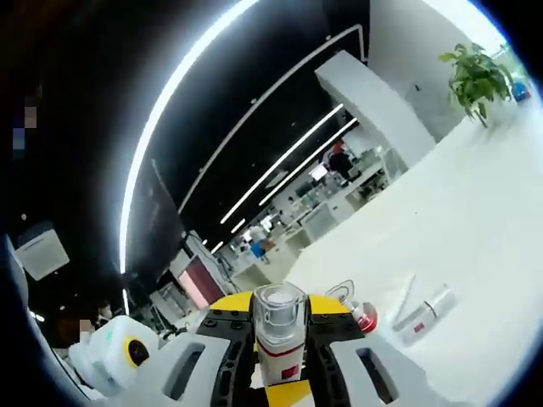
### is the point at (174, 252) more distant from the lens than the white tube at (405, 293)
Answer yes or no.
yes

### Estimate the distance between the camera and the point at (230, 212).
Seen from the camera, the point at (230, 212) lies at a depth of 5.11 meters.

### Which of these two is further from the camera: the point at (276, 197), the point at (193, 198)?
Between the point at (276, 197) and the point at (193, 198), the one lying at greater depth is the point at (276, 197).

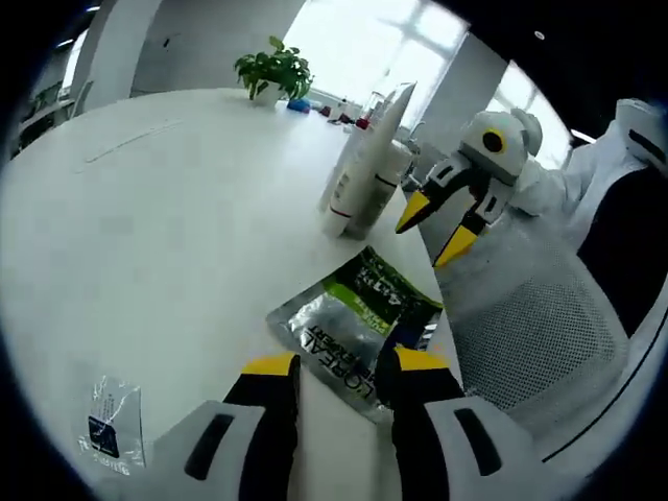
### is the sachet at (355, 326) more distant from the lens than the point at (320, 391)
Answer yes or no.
yes

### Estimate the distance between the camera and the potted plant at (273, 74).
Seen from the camera, the potted plant at (273, 74) lies at a depth of 0.69 meters.

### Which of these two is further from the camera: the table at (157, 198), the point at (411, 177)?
Between the table at (157, 198) and the point at (411, 177), the one lying at greater depth is the point at (411, 177).

